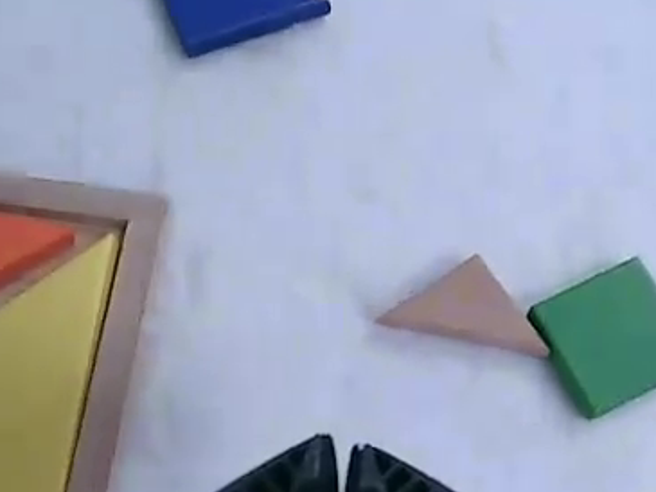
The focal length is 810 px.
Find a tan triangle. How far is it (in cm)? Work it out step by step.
Position in the image: (466, 306)
Edge pixels: (461, 340), (478, 256)
Span in pixels = sqrt((478 - 461)^2 + (340 - 256)^2) = 86 px
Real span ≈ 2.4 cm
Depth = focal length * real span / span in pixels = 810 * 2.4 / 86 = 22.6 cm
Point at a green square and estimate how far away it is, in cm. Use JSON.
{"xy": [615, 338], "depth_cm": 22.2}
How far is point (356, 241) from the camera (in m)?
0.23
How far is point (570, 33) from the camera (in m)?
0.25
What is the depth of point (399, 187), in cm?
23.6
